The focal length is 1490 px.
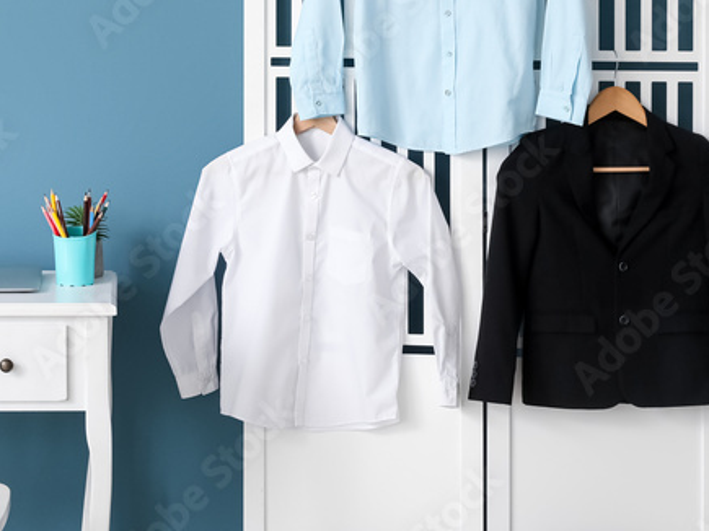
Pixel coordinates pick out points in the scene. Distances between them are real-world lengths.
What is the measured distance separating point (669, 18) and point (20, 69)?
132 centimetres

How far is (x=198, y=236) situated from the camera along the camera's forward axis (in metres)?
2.98

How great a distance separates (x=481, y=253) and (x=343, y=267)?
0.28 m

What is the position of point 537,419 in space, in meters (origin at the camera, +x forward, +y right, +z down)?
(3.06, 0.37, 0.32)

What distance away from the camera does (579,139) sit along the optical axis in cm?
300

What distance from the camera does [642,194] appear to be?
9.82ft

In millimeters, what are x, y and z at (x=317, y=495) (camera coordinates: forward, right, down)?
(3062, -78, 476)

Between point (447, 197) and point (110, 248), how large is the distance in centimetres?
71

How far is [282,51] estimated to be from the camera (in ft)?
9.92

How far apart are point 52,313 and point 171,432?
0.55m

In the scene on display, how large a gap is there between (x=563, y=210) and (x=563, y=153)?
115mm

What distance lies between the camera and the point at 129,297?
309 cm

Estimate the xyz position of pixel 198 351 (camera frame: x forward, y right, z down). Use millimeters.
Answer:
(3025, -320, 175)

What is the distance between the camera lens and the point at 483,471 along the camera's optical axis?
3.06m

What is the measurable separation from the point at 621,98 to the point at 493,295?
47cm

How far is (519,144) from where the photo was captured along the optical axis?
3.01m

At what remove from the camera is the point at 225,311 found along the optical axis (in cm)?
302

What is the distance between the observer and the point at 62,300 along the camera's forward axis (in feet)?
8.86
